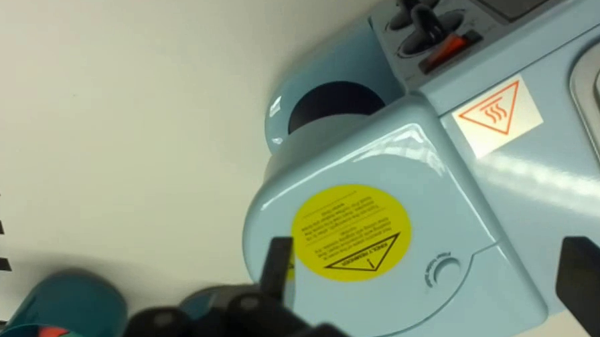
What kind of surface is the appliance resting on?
It is on a plain, pale, off-white surface.
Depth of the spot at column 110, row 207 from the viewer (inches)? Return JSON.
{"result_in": 19.8}
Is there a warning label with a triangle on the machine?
Yes, there is a warning label with a triangle on the machine.
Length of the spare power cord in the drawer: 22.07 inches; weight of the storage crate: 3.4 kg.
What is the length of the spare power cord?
22.07 inches
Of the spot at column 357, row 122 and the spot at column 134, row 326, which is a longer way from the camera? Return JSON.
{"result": "spot at column 357, row 122"}
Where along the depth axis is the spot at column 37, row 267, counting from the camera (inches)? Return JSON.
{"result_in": 21.5}
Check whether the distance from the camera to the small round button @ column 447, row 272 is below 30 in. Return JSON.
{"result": true}
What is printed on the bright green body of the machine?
The machine's body is light blue rather than bright green, and it carries warning labels and some small printed text.
